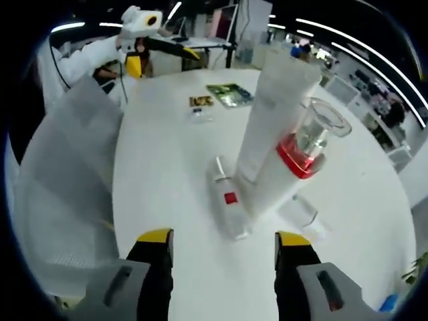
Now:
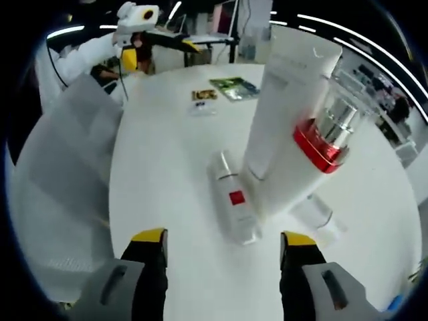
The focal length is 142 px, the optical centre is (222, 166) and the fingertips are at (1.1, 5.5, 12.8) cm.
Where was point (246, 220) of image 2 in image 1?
[239, 218]
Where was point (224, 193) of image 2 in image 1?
[219, 194]
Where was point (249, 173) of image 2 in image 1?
[241, 177]
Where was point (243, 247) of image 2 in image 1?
[236, 242]
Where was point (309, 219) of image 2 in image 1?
[296, 218]
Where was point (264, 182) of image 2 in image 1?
[256, 185]
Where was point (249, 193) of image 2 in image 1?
[241, 194]
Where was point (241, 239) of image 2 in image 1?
[235, 234]
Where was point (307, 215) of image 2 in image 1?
[294, 214]
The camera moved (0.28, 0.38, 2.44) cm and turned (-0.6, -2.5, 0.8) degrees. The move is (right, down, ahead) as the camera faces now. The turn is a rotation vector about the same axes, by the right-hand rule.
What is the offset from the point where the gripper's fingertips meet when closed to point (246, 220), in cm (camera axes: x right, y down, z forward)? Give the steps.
In image 1: (239, 218)
Lens distortion: small
Without the rotation = (239, 218) rotated by (0.6, 2.5, -0.8) degrees = (246, 216)
Shift in y = 216 − 220 = -4 px, too small to triangulate
Estimated depth ≈ 14.1 cm
Right of the camera ≈ 2.6 cm
Down from the camera ≈ 5.7 cm
From the fingertips = (right, down, depth) − fingertips = (2.6, 5.7, 14.1) − (1.1, 5.5, 12.8) = (1.5, 0.2, 1.3) cm
If I closed now, would that point be between the fingertips? maybe
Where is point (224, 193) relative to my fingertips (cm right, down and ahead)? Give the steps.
In image 1: (219, 194)
Lens distortion: small
Without the rotation = (219, 194) rotated by (0.6, 2.5, -0.8) degrees = (226, 192)
Shift in x = 226 − 224 = 2 px, too small to triangulate
Estimated depth ≈ 16.3 cm
Right of the camera = (x − centre x) × depth ÷ focal length = (224 − 222) × 16.3 ÷ 142 = 0.2 cm
Down from the camera = (y − centre y) × depth ÷ focal length = (193 − 166) × 16.3 ÷ 142 = 3.1 cm
From the fingertips = (right, down, depth) − fingertips = (0.2, 3.1, 16.3) − (1.1, 5.5, 12.8) = (-0.9, -2.4, 3.5) cm
If I closed now, would that point be between the fingertips? no
